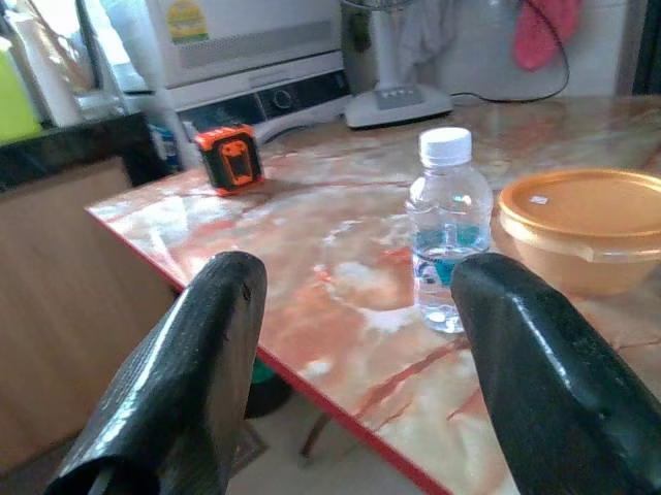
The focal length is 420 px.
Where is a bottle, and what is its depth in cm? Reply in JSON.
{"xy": [449, 222], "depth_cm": 25.6}
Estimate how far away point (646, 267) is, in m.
0.272
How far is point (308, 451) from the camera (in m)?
1.006
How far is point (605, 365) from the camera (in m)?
0.061
